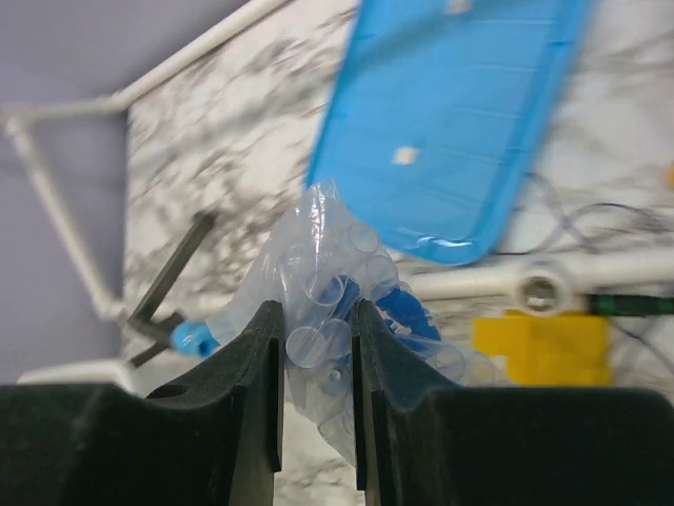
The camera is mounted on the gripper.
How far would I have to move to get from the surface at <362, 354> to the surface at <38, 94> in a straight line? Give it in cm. 89.5 cm
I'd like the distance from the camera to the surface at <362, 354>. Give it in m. 0.096 m
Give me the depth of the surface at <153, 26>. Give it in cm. 62.8 cm
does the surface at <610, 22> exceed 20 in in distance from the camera No
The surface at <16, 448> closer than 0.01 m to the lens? No
